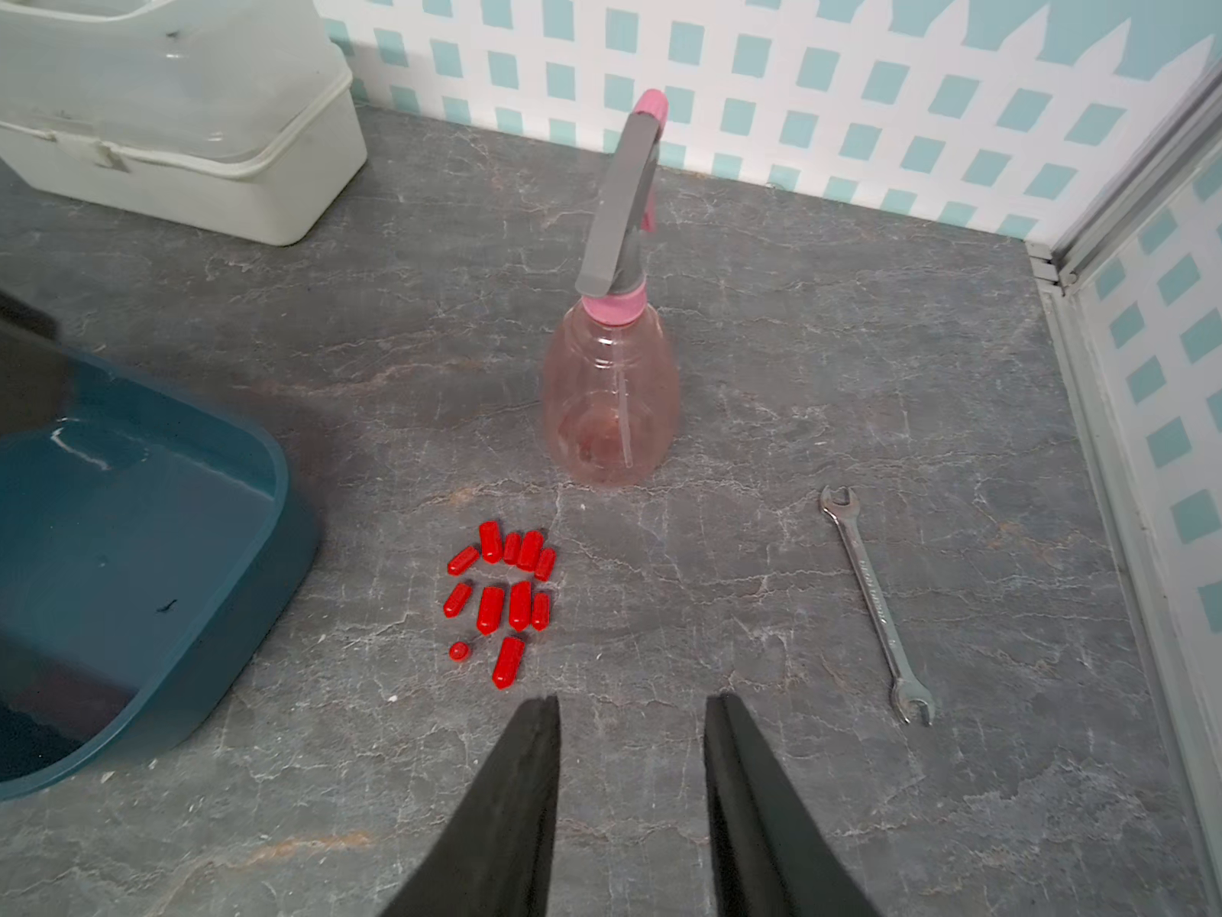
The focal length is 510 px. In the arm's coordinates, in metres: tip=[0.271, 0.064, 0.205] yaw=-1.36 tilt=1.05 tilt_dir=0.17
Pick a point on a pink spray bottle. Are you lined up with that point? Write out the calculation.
Pink spray bottle: pixel (609, 377)
Spot straight below the gripper: (605, 784)
Offset right in the image ≈ -0.007 m
Offset up in the image ≈ 0.164 m
Image right, in the arm's axes = (cos(yaw), sin(yaw)) = (cos(-1.36), sin(-1.36)) = (0.209, -0.978)
Image up, in the arm's axes = (-sin(yaw), cos(yaw)) = (0.978, 0.209)
Move = offset right · image right + offset up · image up = -0.007 · (0.209, -0.978) + 0.164 · (0.978, 0.209) = (0.159, 0.041) m
New position = tip + move = (0.271, 0.064) + (0.159, 0.041) = (0.430, 0.105) m
Distance to move = √(0.159² + 0.041²) = 0.164 m
Lined up (within 0.02 m)? 0.164 ≥ 0.02, so no
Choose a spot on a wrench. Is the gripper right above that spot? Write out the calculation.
Wrench: pixel (910, 695)
Spot straight below the gripper: (605, 784)
Offset right in the image ≈ 0.168 m
Offset up in the image ≈ 0.041 m
Image right, in the arm's axes = (cos(yaw), sin(yaw)) = (cos(-1.36), sin(-1.36)) = (0.209, -0.978)
Image up, in the arm's axes = (-sin(yaw), cos(yaw)) = (0.978, 0.209)
Move = offset right · image right + offset up · image up = 0.168 · (0.209, -0.978) + 0.041 · (0.978, 0.209) = (0.075, -0.156) m
New position = tip + move = (0.271, 0.064) + (0.075, -0.156) = (0.346, -0.092) m
Distance to move = √(0.075² + (-0.156)²) = 0.173 m
Lined up (within 0.02 m)? 0.173 ≥ 0.02, so no
